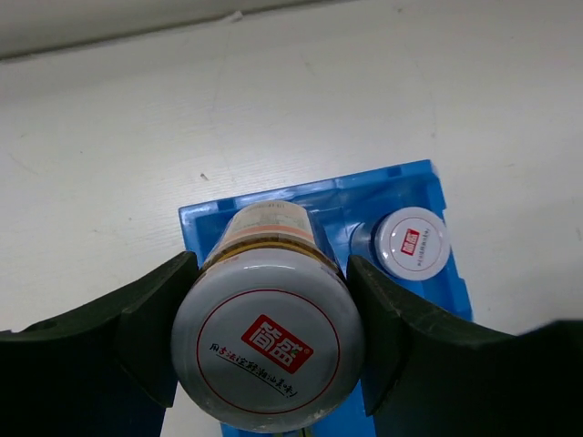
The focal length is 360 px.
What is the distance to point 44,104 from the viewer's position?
15.10 inches

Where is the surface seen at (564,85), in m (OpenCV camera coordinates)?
(0.339, -0.166, 0.428)

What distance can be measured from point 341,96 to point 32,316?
403mm

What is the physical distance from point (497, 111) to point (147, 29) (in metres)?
0.42

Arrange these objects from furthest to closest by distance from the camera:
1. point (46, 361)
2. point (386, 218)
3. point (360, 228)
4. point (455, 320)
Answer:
1. point (360, 228)
2. point (386, 218)
3. point (455, 320)
4. point (46, 361)

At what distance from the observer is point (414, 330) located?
0.07 metres

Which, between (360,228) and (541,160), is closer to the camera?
(360,228)

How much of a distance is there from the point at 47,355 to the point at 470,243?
42.2cm

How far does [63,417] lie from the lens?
0.213 ft

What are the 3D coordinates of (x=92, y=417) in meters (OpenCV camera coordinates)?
(-0.039, 0.040, 0.073)

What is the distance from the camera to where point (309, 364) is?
4.18 inches

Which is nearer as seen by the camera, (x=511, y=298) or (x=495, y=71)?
(x=511, y=298)

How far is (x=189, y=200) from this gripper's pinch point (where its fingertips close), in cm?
25.5

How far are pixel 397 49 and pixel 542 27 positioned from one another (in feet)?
0.61

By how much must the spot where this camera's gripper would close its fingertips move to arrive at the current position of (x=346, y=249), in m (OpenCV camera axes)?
(0.072, 0.014, 0.238)

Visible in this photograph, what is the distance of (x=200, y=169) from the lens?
387mm

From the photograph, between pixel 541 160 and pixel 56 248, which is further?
pixel 541 160

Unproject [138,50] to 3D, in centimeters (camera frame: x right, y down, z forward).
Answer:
(-16.3, -19.2, 39.7)

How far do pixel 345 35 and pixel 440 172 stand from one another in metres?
0.19

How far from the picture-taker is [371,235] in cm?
31.1

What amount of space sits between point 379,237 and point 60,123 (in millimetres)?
353

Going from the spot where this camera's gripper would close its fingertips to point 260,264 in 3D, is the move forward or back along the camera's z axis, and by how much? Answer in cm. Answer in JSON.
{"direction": "back", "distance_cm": 5.0}

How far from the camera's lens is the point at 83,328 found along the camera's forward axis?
0.236 feet

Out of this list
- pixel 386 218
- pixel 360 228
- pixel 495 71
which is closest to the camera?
pixel 386 218

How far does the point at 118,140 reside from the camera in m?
0.39

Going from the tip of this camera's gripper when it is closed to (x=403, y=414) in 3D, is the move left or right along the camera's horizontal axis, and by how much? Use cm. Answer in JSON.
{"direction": "right", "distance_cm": 3.2}

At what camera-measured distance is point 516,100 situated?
16.61 inches
